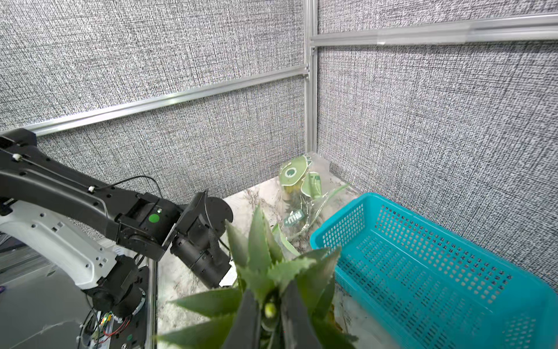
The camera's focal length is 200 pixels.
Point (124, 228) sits thirty-one centimetres from the camera.
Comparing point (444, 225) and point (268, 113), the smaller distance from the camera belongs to point (444, 225).
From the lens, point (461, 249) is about forty-three centimetres away.
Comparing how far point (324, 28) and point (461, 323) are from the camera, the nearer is point (461, 323).
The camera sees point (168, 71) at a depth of sixty centimetres.
